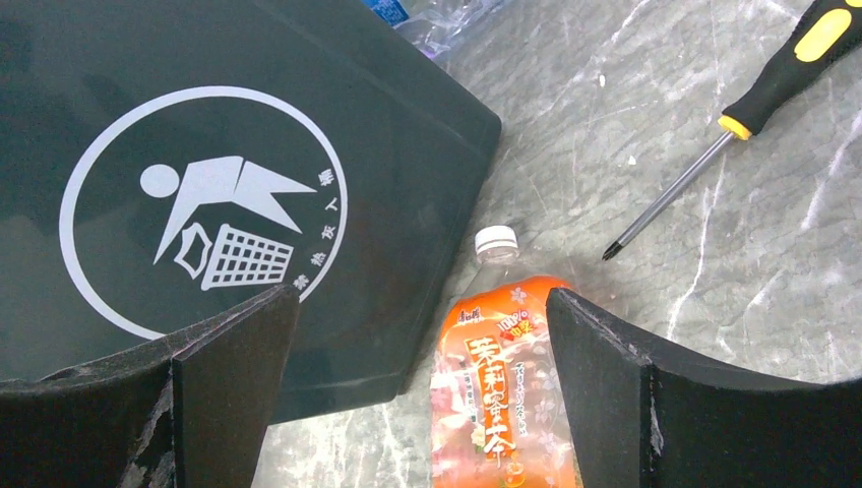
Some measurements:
Q: Relative to the gripper, how far over to the left or right is the screwdriver?
a) left 19 centimetres b) right 19 centimetres
A: b
Q: With 6.2 centimetres more along my pointing direction, would I still be short of the screwdriver?
a) Yes b) No
A: a
